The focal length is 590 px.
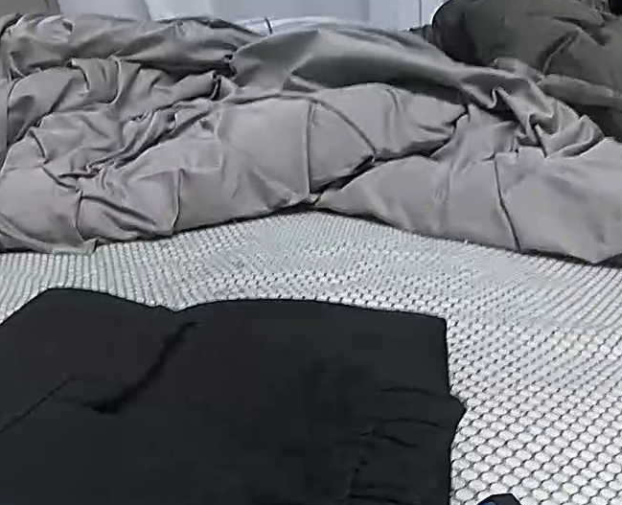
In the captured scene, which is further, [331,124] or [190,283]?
[331,124]

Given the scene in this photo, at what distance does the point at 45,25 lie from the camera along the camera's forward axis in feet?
2.903

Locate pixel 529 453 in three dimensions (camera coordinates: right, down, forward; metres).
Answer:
(0.121, 0.103, 0.295)

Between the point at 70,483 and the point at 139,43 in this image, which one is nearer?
the point at 70,483

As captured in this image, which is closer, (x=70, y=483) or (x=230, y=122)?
(x=70, y=483)

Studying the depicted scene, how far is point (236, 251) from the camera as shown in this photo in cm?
62.9

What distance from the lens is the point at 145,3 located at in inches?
82.11

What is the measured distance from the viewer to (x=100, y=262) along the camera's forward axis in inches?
24.39

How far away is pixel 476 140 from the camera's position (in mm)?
687

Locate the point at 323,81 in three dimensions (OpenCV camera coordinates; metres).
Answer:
(0.022, -0.234, 0.799)

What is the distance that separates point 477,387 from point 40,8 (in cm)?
228.7

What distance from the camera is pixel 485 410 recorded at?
0.337 metres

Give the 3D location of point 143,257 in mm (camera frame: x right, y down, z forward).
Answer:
(-180, 3, 631)

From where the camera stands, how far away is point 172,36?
903 millimetres

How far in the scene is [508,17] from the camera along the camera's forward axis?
79.3 cm

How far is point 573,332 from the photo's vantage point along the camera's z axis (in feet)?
1.415

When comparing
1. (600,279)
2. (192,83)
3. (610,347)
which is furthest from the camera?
(192,83)

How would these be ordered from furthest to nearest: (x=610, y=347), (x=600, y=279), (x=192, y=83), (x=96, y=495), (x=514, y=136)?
(x=192, y=83), (x=514, y=136), (x=600, y=279), (x=610, y=347), (x=96, y=495)

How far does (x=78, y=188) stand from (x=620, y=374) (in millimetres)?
616

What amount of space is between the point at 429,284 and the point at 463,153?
0.222 metres

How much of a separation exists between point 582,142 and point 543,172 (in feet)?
0.262

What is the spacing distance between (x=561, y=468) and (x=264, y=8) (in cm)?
208.2

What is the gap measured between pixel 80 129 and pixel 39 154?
72mm
